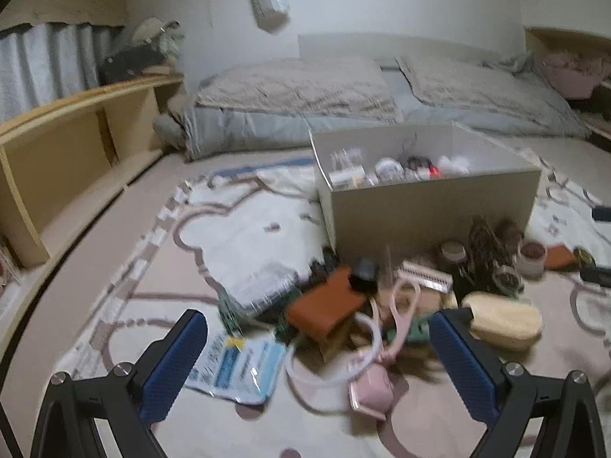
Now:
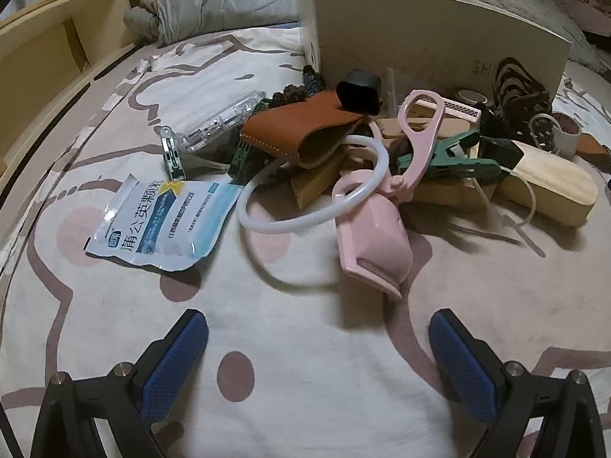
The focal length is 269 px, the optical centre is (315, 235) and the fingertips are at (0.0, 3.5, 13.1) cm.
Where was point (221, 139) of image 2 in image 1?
[267, 310]
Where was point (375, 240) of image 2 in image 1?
[369, 391]
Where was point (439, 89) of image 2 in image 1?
[426, 250]
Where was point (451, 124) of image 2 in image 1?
[427, 298]
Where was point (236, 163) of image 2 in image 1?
[280, 330]
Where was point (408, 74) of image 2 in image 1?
[402, 241]
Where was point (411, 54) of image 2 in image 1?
[405, 224]
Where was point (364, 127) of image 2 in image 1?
[367, 303]
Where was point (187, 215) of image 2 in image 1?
[251, 365]
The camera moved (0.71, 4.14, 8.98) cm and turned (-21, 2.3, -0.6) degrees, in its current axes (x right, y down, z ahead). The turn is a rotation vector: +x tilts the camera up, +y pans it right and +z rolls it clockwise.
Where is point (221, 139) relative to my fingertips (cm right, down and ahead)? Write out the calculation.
Match in image 1: (267, 310)
Lens distortion: too large to triangulate
Estimated depth ≈ 16.4 cm
Right of the camera ≈ -6.3 cm
Down from the camera ≈ -6.4 cm
Offset = (right, down, depth) − fingertips = (-6.3, -6.4, 16.4) − (0.0, 3.5, 13.1) = (-6.3, -9.9, 3.3) cm
Would the fingertips close on that exact spot? no
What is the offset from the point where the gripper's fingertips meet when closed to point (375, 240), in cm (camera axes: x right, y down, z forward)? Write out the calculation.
Match in image 1: (369, 391)
Lens distortion: too large to triangulate
Estimated depth ≈ 9.5 cm
Right of the camera = (x − centre x) × depth ÷ focal length = (375 − 315) × 9.5 ÷ 269 = 2.1 cm
Down from the camera = (y − centre y) × depth ÷ focal length = (240 − 235) × 9.5 ÷ 269 = 0.2 cm
Offset = (right, down, depth) − fingertips = (2.1, 0.2, 9.5) − (0.0, 3.5, 13.1) = (2.1, -3.3, -3.6) cm
Would the fingertips close on that exact spot? no
